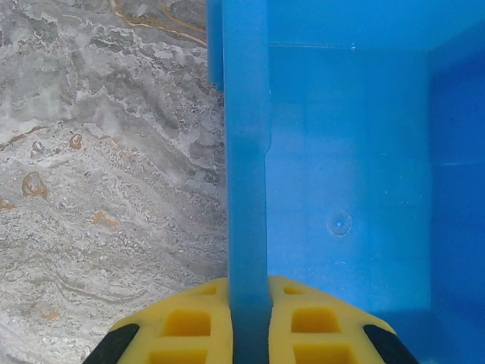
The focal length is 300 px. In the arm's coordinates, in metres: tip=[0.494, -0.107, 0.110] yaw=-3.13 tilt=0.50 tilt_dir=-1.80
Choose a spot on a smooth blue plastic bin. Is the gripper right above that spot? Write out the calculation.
Smooth blue plastic bin: at (354, 98)
Going straight down, the gripper lands at: (231, 245)
Error right in the picture ≈ 0.076 m
Error up in the picture ≈ 0.090 m
Picture right, in the arm's axes = (cos(yaw), sin(yaw)) = (cos(-3.13), sin(-3.13)) = (-1.000, -0.012)
Picture up, in the arm's axes = (-sin(yaw), cos(yaw)) = (0.012, -1.000)
Move = error right × picture right + error up × picture up = 0.076 × (-1.000, -0.012) + 0.090 × (0.012, -1.000) = (-0.075, -0.091) m
Target = tip + move = (0.494, -0.107) + (-0.075, -0.091) = (0.419, -0.198) m
Distance to move = √((-0.075)² + (-0.091)²) = 0.118 m
Lined up (within 0.02 m)? 0.118 ≥ 0.02, so no
